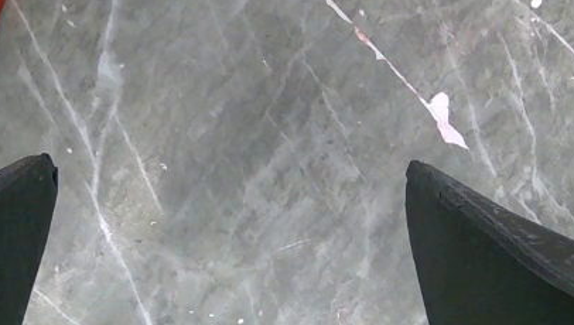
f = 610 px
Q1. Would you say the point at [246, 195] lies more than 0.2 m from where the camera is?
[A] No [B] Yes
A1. B

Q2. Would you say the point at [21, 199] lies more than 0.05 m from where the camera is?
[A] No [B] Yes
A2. B

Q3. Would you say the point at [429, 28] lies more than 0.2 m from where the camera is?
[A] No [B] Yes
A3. B

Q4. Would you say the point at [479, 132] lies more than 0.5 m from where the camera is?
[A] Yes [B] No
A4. B

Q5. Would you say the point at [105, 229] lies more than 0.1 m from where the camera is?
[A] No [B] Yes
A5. B

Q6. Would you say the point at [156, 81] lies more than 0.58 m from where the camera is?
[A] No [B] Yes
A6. A

